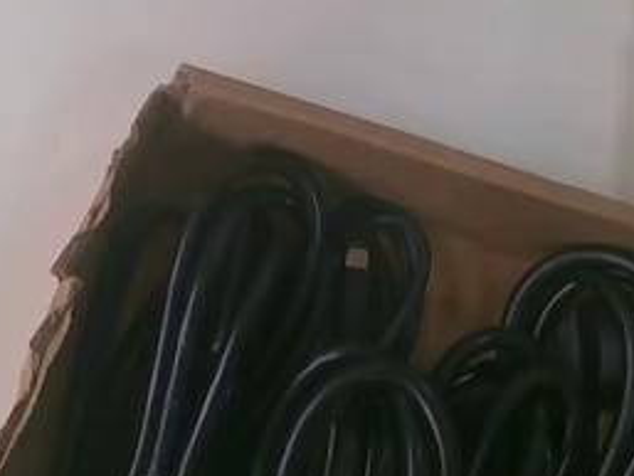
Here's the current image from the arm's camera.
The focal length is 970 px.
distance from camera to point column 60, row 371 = 10 inches
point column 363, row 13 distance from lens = 13 inches
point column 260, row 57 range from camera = 12 inches
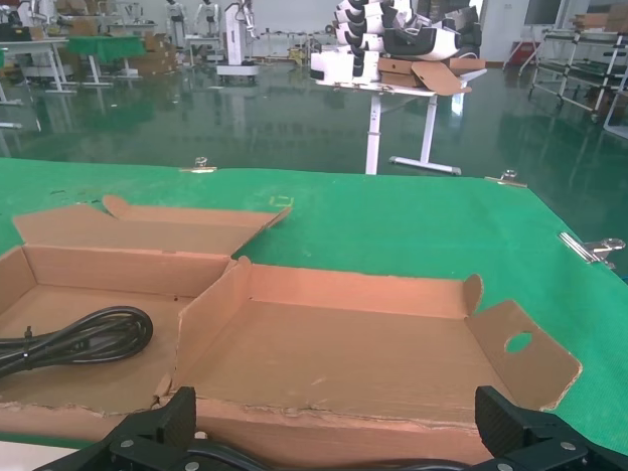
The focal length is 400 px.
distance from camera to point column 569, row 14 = 175 inches
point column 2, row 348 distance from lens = 12 inches
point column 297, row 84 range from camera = 197 inches
